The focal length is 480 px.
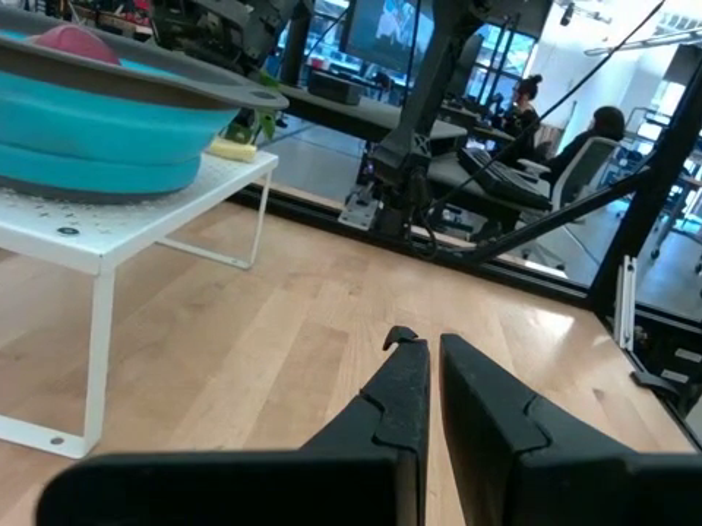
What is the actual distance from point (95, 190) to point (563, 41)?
4679mm

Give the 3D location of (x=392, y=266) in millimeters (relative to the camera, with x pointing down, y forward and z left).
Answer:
(5, 700, -63)

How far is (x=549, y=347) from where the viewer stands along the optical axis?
1.936 feet

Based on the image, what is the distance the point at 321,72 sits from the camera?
1.250 meters

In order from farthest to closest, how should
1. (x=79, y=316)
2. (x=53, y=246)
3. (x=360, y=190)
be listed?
(x=360, y=190), (x=79, y=316), (x=53, y=246)

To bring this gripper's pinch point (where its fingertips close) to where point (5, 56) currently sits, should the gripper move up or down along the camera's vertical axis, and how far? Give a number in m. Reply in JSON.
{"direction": "up", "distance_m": 0.107}

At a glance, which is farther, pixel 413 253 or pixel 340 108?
pixel 340 108

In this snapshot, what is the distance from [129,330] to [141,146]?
20.4 cm

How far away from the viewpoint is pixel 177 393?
0.356m

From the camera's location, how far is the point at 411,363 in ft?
0.293

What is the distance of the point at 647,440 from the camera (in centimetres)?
44.9

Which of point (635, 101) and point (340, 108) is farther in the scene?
point (635, 101)

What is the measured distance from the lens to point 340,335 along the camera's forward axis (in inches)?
19.25

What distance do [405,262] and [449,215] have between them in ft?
1.593

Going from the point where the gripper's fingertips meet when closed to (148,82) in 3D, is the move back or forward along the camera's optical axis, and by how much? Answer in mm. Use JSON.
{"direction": "forward", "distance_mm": 126}

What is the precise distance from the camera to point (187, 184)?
31.9cm

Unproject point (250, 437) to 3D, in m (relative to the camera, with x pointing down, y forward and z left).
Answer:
(0.122, 0.333, 0.069)

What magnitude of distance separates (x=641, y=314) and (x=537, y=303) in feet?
0.639

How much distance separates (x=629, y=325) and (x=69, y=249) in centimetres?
71.4

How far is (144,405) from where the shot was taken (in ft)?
1.107

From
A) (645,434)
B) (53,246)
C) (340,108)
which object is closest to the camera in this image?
(53,246)

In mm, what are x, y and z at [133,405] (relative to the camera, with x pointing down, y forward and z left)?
(98, 335, 149)

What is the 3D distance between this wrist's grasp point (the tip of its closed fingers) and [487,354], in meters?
0.455

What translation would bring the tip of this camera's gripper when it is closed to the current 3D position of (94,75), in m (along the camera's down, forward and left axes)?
(-0.105, 0.114, 0.134)

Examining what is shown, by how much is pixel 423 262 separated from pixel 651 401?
0.367m

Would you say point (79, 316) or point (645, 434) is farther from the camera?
point (645, 434)

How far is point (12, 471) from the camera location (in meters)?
0.269
